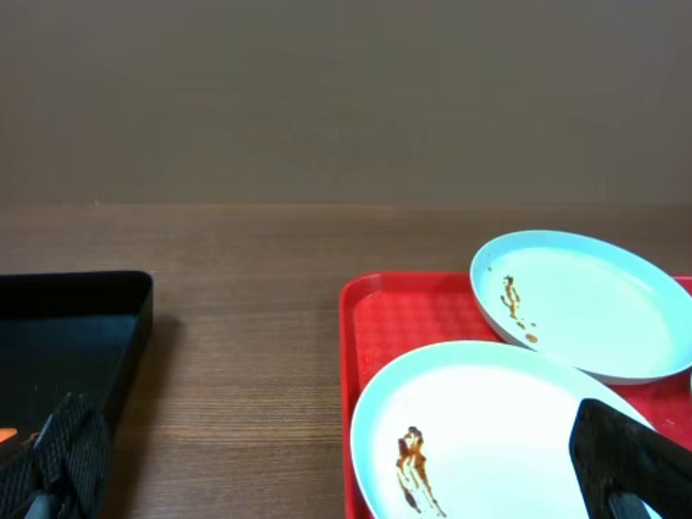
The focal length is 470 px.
How far does the back plate seen at x=587, y=302 sit to either side of the jaws? (Unit: mm) No need to be exact. Leave out the unit. Positive means right.

+221

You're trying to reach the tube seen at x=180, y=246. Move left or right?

Not in this picture

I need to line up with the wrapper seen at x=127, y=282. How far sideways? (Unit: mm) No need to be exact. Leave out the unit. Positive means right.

Not found

